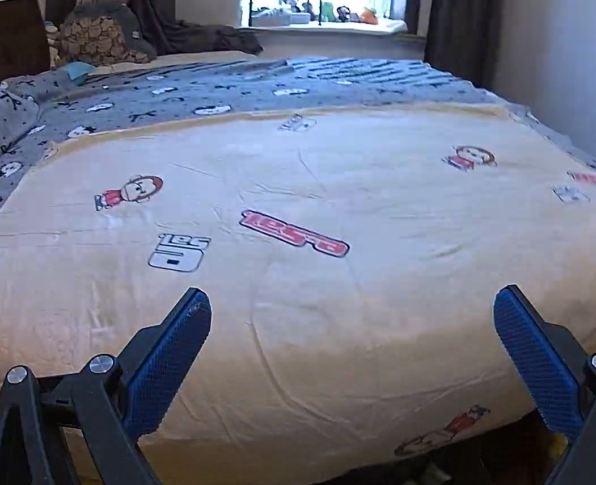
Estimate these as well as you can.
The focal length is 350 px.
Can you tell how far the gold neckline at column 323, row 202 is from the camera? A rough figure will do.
Gold neckline not found

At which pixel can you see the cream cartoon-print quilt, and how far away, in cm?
column 326, row 224, 43cm

